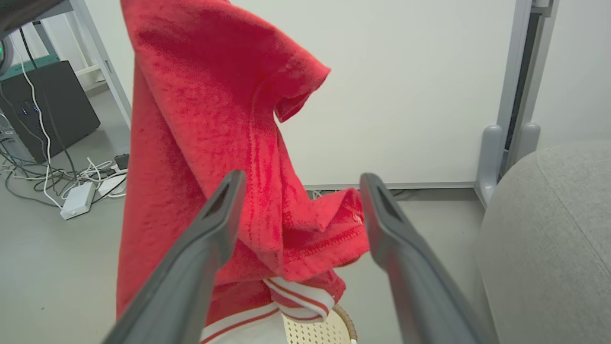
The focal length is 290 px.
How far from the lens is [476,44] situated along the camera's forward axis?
58.3 centimetres

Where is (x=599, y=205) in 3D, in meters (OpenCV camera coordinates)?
(0.306, 0.035, 0.288)

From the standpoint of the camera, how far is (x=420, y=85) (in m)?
0.650

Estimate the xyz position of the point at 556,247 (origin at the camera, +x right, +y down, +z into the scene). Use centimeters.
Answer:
(26.4, 8.0, 29.7)

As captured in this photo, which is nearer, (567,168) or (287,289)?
(287,289)

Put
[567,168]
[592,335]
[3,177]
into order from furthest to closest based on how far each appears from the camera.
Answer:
1. [3,177]
2. [567,168]
3. [592,335]

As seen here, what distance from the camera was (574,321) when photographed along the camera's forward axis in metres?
0.248

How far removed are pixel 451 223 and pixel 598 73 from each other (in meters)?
0.449

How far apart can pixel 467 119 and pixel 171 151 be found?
0.703 metres

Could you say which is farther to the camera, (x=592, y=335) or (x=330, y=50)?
(x=330, y=50)

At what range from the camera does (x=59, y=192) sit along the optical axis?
1.245 metres

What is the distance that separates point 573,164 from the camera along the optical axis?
13.88 inches

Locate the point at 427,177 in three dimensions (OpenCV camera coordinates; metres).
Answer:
(0.328, 0.014, 0.782)

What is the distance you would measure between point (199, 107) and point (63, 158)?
1.903 m

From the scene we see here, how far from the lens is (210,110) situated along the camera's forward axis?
13.3 centimetres

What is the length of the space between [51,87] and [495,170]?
7.233 feet

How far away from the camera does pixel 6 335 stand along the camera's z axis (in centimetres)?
67.7

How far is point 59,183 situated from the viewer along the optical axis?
4.283 ft

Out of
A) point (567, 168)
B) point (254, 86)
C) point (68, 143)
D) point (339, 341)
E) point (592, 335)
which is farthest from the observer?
point (68, 143)

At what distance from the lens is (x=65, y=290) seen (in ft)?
2.542

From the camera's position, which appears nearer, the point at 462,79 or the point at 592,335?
the point at 592,335

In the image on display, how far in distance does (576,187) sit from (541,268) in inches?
4.08

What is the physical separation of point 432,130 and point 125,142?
162.6 centimetres
